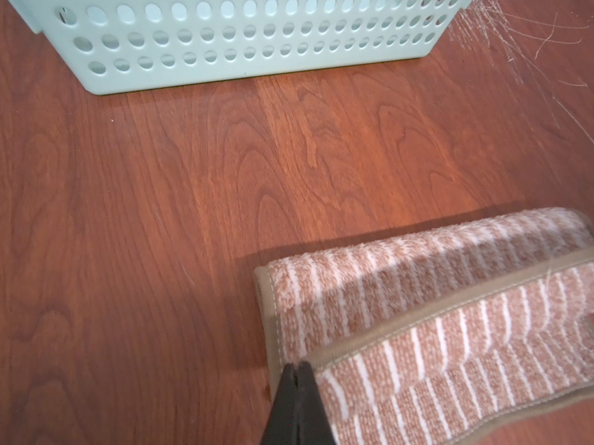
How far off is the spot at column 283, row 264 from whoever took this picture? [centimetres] About 14.0 cm.
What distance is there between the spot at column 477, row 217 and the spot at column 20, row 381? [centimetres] They're about 30.5 cm apart.
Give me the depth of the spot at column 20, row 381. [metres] About 0.125 m from the camera.
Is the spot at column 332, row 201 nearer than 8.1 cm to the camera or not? Nope
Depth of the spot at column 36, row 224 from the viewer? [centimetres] Approximately 15.0 cm.
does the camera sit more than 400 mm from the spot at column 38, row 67 Nope
